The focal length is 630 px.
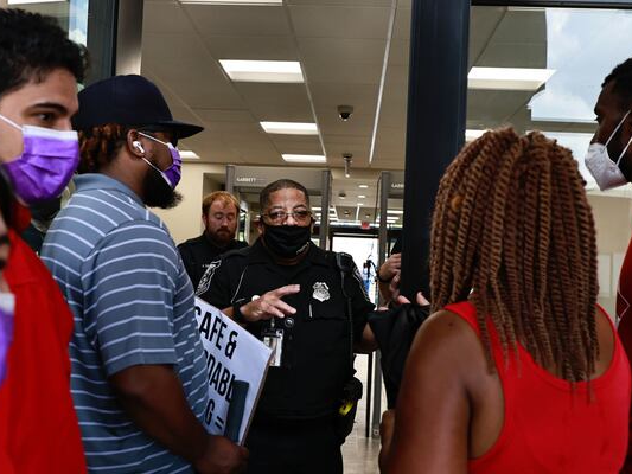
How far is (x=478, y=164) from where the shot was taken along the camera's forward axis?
1.06 m

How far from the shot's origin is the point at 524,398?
0.96 metres

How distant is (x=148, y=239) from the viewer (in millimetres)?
1319

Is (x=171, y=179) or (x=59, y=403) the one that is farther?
(x=171, y=179)

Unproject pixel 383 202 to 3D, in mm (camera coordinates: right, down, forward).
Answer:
(626, -324, 5845)

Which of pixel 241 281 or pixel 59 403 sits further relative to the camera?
pixel 241 281

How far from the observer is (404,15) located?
15.4ft

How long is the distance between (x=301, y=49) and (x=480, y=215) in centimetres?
474

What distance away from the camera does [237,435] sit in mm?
1590

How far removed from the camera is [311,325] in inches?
92.8

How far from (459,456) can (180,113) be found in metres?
7.36

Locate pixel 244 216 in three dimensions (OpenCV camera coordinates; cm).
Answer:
(-81, -24, 712)

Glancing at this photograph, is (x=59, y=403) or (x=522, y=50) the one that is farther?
(x=522, y=50)

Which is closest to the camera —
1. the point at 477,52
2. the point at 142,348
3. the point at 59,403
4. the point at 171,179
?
the point at 59,403

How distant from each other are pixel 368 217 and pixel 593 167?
17.6 m

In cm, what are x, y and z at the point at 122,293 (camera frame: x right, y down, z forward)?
(-39, 11, 126)

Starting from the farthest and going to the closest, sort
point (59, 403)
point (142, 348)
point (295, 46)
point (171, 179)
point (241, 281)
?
point (295, 46), point (241, 281), point (171, 179), point (142, 348), point (59, 403)

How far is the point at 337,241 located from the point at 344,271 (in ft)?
26.8

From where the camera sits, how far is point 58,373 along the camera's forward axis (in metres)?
0.84

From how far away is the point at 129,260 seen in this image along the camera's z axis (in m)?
1.28

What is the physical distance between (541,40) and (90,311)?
7.14ft

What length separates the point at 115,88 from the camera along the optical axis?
1.55 metres

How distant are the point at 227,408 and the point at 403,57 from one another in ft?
14.9
